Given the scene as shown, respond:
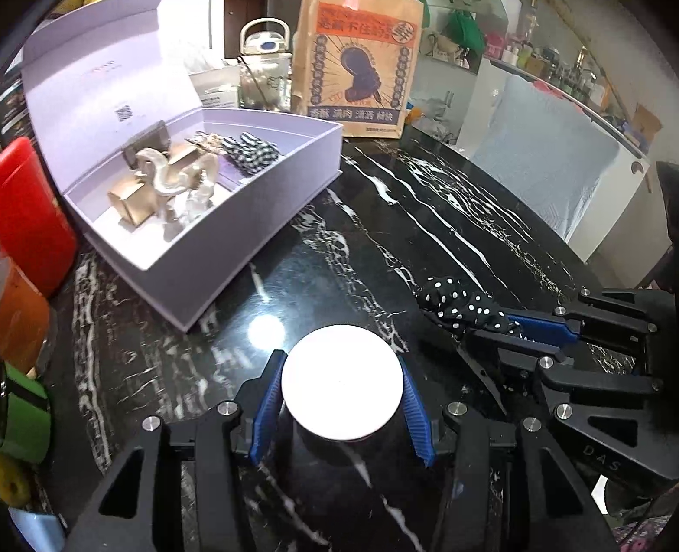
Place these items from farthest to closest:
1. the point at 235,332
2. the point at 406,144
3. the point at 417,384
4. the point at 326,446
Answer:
the point at 406,144, the point at 235,332, the point at 326,446, the point at 417,384

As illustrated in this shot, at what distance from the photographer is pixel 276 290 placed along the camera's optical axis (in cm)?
17.4

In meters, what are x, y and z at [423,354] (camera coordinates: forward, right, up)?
(0.154, 0.052, -0.048)

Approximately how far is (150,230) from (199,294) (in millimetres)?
114

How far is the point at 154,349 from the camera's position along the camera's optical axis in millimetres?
137

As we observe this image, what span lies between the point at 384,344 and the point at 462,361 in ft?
0.256

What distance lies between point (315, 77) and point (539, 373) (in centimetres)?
35.4

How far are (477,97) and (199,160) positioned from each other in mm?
1769

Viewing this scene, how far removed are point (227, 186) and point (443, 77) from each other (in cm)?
229.7

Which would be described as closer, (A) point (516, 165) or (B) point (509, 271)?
(B) point (509, 271)

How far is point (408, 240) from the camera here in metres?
0.216

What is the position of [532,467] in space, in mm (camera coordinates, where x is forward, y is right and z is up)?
(42, 52, -50)

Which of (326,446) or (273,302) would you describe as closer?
(326,446)

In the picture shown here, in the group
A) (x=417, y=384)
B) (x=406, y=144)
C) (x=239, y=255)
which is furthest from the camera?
(x=406, y=144)

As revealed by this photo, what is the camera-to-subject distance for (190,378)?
5.11 inches

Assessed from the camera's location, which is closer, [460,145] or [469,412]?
[469,412]

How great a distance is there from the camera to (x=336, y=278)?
0.185 m

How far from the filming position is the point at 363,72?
270 millimetres

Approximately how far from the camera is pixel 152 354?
0.134 meters

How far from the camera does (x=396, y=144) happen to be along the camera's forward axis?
0.350 m

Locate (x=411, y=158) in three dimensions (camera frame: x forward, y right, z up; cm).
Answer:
(32.4, 9.7, 15.9)

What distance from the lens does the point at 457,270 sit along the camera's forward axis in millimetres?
201

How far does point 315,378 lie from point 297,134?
255 millimetres
